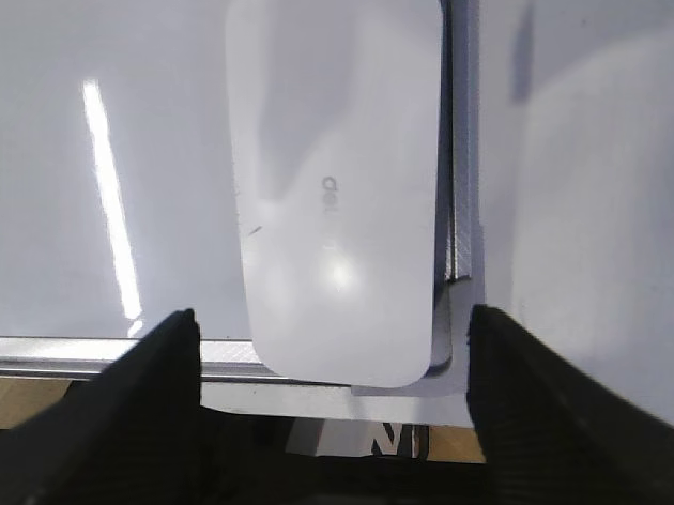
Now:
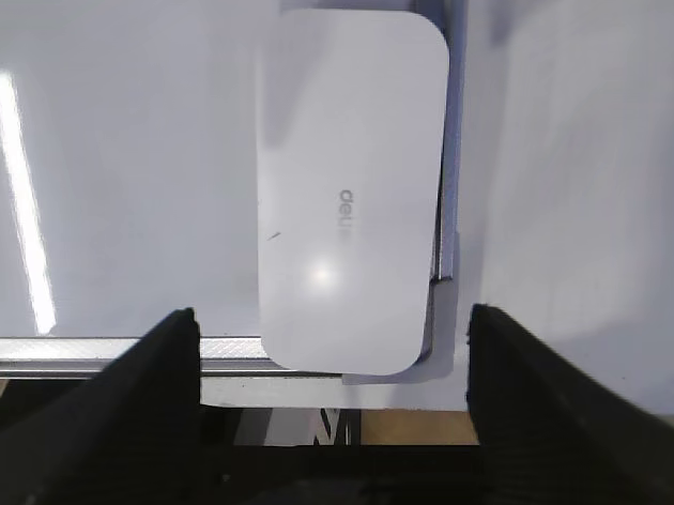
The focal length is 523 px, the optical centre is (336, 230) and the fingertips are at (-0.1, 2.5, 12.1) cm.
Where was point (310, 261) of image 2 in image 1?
[298, 258]
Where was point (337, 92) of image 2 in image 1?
[314, 65]
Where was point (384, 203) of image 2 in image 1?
[373, 191]
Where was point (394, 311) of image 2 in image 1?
[394, 315]
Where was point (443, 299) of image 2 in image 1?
[461, 301]
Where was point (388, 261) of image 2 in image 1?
[383, 257]
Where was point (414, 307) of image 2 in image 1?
[417, 310]
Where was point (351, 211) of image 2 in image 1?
[336, 201]
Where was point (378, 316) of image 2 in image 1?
[376, 320]
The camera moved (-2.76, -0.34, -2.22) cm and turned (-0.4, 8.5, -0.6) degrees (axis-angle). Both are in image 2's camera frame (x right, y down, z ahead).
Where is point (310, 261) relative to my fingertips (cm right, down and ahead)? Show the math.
In image 1: (298, 258)
Lens distortion: small
With the camera's turn undone = (298, 258) rotated by (0.4, -8.5, 0.6) degrees = (218, 254)
Disparity in x = 218 − 310 = -92 px
Pixels from centre = 218 − 336 = -118 px
Depth = (focal length × move right − pixels from centre × move ahead) ÷ disparity = (523 × (-2.76) − (-118) × (-2.22)) ÷ (-92) = (-1443.48 − 261.96) ÷ (-92) = -1705.44 ÷ (-92) = 18.5 cm
Right of the camera = (x − centre x) × depth ÷ focal length = (310 − 336) × 18.5 ÷ 523 = -0.9 cm
Down from the camera = (y − centre y) × depth ÷ focal length = (261 − 230) × 18.5 ÷ 523 = 1.1 cm
From the fingertips = (right, down, depth) − fingertips = (-0.9, 1.1, 18.5) − (-0.1, 2.5, 12.1) = (-0.8, -1.4, 6.4) cm
Is that point where the fingertips would close? no
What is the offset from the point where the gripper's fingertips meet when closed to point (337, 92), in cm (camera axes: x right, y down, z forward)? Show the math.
In image 1: (314, 65)
Lens distortion: small
With the camera's turn undone = (314, 65) rotated by (0.4, -8.5, 0.6) degrees = (237, 57)
Disparity in x = 237 − 337 = -100 px
Pixels from centre = 237 − 336 = -99 px
Depth = (focal length × move right − pixels from centre × move ahead) ÷ disparity = (523 × (-2.76) − (-99) × (-2.22)) ÷ (-100) = (-1443.48 − 219.78) ÷ (-100) = -1663.26 ÷ (-100) = 16.6 cm
Right of the camera = (x − centre x) × depth ÷ focal length = (337 − 336) × 16.6 ÷ 523 = 0.0 cm
Down from the camera = (y − centre y) × depth ÷ focal length = (92 − 230) × 16.6 ÷ 523 = -4.4 cm
From the fingertips = (right, down, depth) − fingertips = (0.0, -4.4, 16.6) − (-0.1, 2.5, 12.1) = (0.1, -6.9, 4.5) cm
Is that point where the fingertips would close? no
